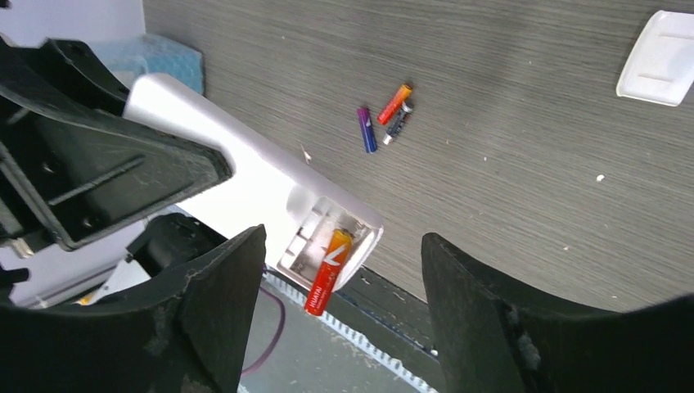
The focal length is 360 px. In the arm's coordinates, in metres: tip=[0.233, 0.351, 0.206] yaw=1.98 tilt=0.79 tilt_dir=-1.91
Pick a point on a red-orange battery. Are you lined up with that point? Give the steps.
Red-orange battery: at (340, 241)
Spot straight below the gripper: (367, 222)
Offset right in the picture ≈ -0.010 m
Offset up in the picture ≈ -0.011 m
Picture right, in the arm's axes = (cos(yaw), sin(yaw)) = (cos(1.98), sin(1.98)) = (-0.398, 0.917)
Picture up, in the arm's axes = (-sin(yaw), cos(yaw)) = (-0.917, -0.398)
Move = offset right × picture right + offset up × picture up = -0.010 × (-0.398, 0.917) + (-0.011) × (-0.917, -0.398) = (0.014, -0.005) m
Goal = tip + move = (0.233, 0.351) + (0.014, -0.005) = (0.247, 0.346) m
Distance to move = √(0.014² + (-0.005)²) = 0.015 m
Lined up (within 0.02 m)? 0.015 < 0.02, so yes
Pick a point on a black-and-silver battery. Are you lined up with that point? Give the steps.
Black-and-silver battery: at (406, 110)
Spot straight below the gripper: (367, 222)
Offset right in the picture ≈ -0.066 m (measured parallel to the ground, though from here the point appears right of the landing spot)
Offset up in the picture ≈ 0.030 m
Picture right, in the arm's axes = (cos(yaw), sin(yaw)) = (cos(1.98), sin(1.98)) = (-0.398, 0.917)
Picture up, in the arm's axes = (-sin(yaw), cos(yaw)) = (-0.917, -0.398)
Move = offset right × picture right + offset up × picture up = -0.066 × (-0.398, 0.917) + 0.030 × (-0.917, -0.398) = (-0.001, -0.072) m
Goal = tip + move = (0.233, 0.351) + (-0.001, -0.072) = (0.232, 0.279) m
Distance to move = √((-0.001)² + (-0.072)²) = 0.072 m
Lined up (within 0.02 m)? 0.072 ≥ 0.02, so no
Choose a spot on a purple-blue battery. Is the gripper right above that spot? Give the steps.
Purple-blue battery: at (365, 118)
Spot straight below the gripper: (367, 222)
Offset right in the picture ≈ -0.109 m
Offset up in the picture ≈ 0.018 m
Picture right, in the arm's axes = (cos(yaw), sin(yaw)) = (cos(1.98), sin(1.98)) = (-0.398, 0.917)
Picture up, in the arm's axes = (-sin(yaw), cos(yaw)) = (-0.917, -0.398)
Move = offset right × picture right + offset up × picture up = -0.109 × (-0.398, 0.917) + 0.018 × (-0.917, -0.398) = (0.027, -0.107) m
Goal = tip + move = (0.233, 0.351) + (0.027, -0.107) = (0.260, 0.244) m
Distance to move = √(0.027² + (-0.107)²) = 0.110 m
Lined up (within 0.02 m)? 0.110 ≥ 0.02, so no
